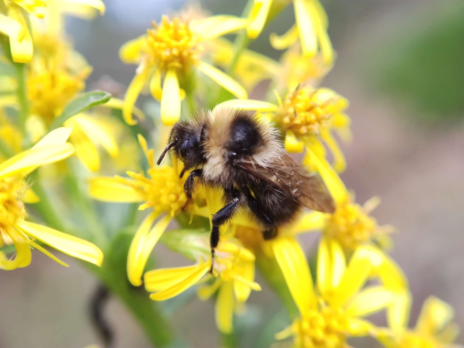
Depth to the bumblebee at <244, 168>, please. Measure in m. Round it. ~0.05 meters.
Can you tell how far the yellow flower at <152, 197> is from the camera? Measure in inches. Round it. ~2 inches.
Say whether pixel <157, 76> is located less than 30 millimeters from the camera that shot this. No.
